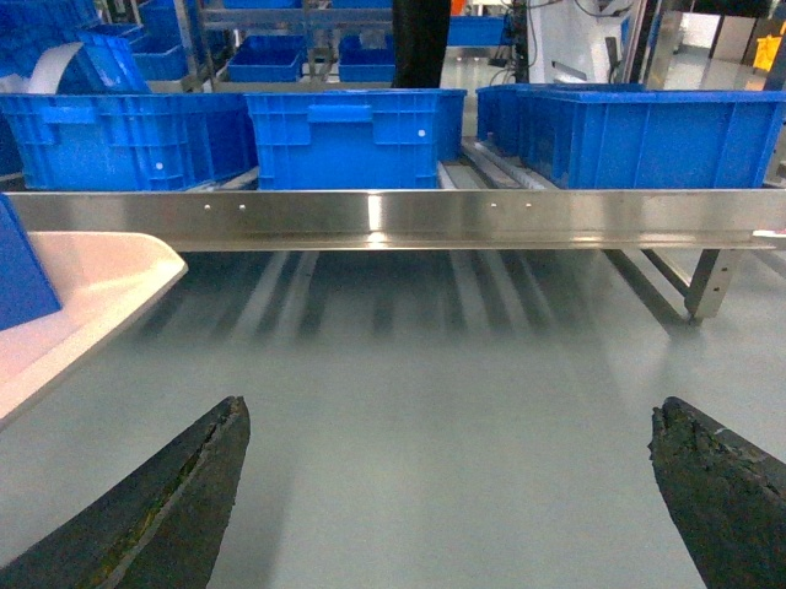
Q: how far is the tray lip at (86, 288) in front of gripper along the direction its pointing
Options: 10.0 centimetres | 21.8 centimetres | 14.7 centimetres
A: 21.8 centimetres
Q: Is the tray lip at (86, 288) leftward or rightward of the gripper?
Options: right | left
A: left
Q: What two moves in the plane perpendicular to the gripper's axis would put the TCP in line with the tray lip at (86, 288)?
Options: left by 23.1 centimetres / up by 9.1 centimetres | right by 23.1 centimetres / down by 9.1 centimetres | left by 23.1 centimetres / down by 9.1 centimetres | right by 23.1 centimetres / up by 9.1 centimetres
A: left by 23.1 centimetres / down by 9.1 centimetres
